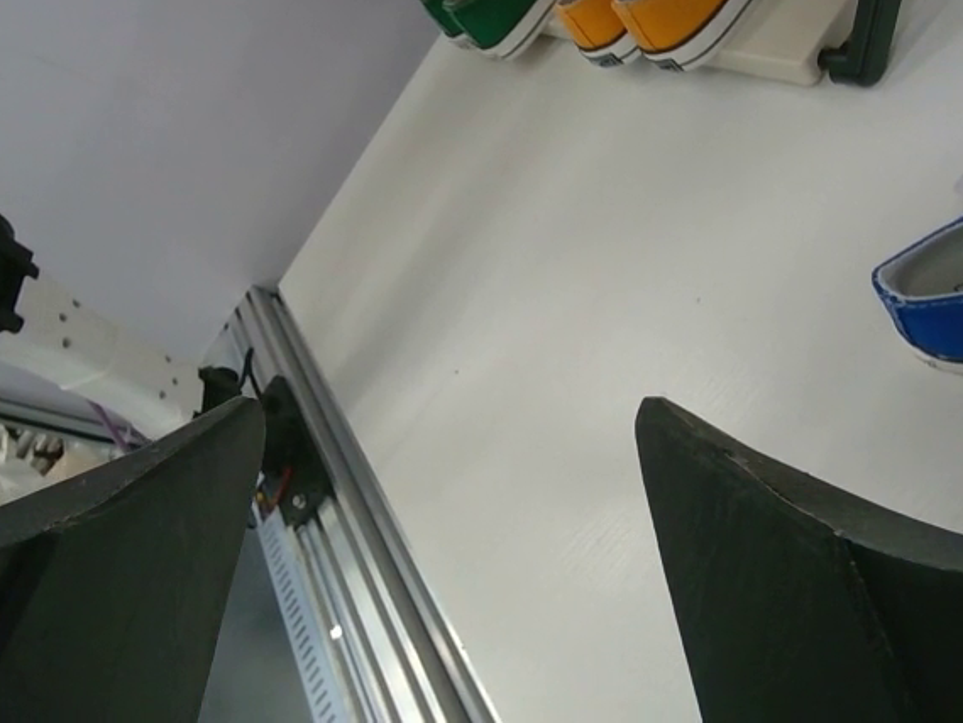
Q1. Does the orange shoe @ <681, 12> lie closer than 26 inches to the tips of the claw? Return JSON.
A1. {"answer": true}

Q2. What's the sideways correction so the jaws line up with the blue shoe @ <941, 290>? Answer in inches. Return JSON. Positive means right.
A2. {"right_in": 8.6}

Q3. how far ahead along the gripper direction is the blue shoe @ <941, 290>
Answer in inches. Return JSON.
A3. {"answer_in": 4.7}

